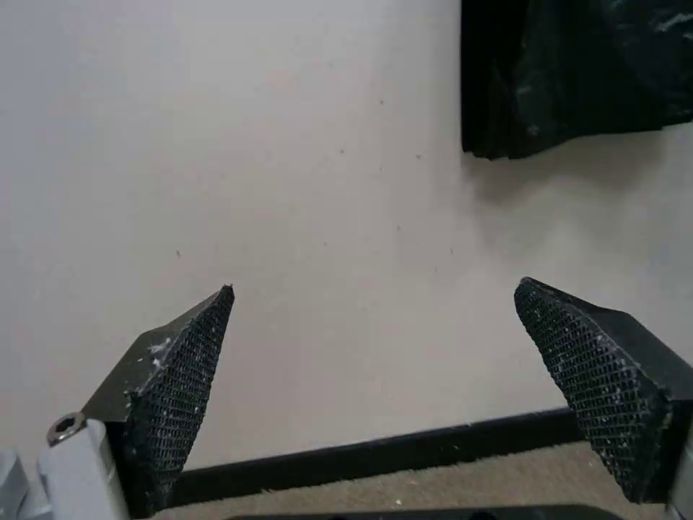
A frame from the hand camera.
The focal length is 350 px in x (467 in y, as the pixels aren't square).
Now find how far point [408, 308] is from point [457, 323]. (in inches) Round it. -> The distance is about 3in.
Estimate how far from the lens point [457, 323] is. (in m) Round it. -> Looks like 0.56m.
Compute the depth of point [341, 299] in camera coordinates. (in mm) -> I'd say 549mm.
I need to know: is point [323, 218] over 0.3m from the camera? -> Yes
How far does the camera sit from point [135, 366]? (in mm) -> I'd say 86mm.
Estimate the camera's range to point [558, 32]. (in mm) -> I'd estimate 381mm.
